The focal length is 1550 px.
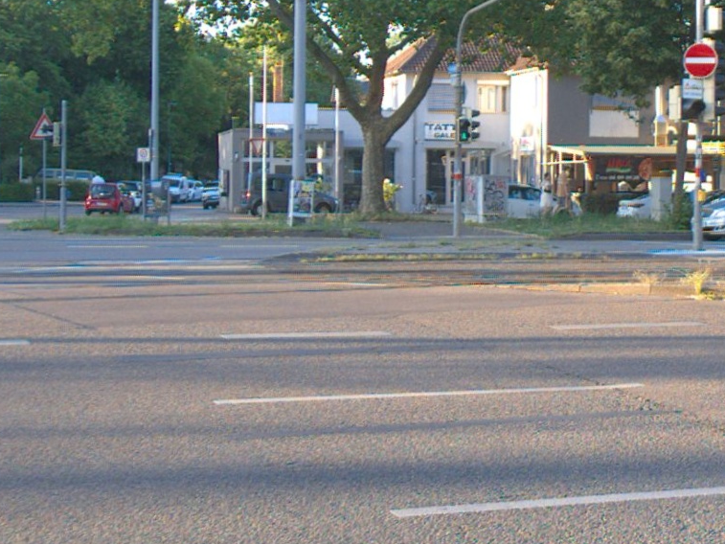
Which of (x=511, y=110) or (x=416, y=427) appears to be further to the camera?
(x=511, y=110)

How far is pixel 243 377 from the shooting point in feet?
30.9

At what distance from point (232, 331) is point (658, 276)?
6643 mm

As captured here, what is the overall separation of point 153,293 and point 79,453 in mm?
7047

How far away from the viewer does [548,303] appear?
13.8 m

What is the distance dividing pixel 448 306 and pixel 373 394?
15.5 ft

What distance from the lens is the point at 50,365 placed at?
9.65 m

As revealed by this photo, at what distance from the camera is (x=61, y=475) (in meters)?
6.72

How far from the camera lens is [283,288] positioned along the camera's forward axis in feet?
48.3

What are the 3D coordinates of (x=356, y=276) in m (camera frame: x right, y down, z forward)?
(-0.06, 0.04, 16.05)

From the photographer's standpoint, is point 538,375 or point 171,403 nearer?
point 171,403

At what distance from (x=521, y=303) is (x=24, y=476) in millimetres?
7907

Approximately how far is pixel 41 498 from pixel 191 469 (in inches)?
29.5

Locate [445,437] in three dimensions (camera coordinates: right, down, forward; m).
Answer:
(0.41, 0.78, 7.66)

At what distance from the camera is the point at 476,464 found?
6.96m

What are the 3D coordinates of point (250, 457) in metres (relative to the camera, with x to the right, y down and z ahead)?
(-0.51, 0.81, 7.18)

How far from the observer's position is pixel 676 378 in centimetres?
974

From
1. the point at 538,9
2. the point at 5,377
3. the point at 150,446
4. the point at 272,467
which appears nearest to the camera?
the point at 272,467

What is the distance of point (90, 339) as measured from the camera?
36.0 ft

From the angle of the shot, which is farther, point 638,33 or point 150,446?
point 638,33

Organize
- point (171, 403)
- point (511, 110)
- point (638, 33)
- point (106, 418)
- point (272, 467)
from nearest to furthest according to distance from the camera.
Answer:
point (272, 467) → point (106, 418) → point (171, 403) → point (638, 33) → point (511, 110)

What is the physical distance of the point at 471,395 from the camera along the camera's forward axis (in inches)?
347

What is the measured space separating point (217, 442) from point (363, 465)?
82 centimetres
